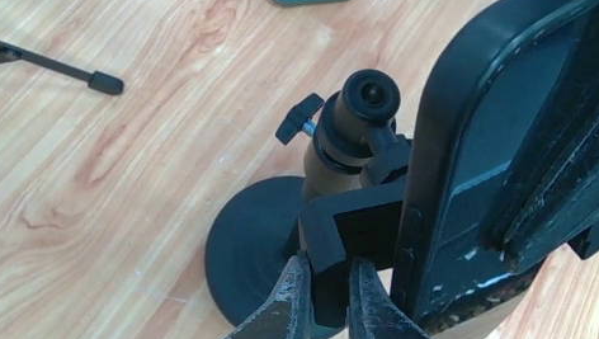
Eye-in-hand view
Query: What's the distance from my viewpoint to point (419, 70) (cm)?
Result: Roughly 43.6 centimeters from the viewpoint.
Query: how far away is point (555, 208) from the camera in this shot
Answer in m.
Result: I'd estimate 0.106 meters.
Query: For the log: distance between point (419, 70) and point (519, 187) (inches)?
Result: I'd say 13.5 inches.
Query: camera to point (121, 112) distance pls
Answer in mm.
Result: It's roughly 389 millimeters from the lens.
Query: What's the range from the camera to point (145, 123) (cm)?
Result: About 38.8 centimeters.
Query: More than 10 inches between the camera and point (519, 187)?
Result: nope
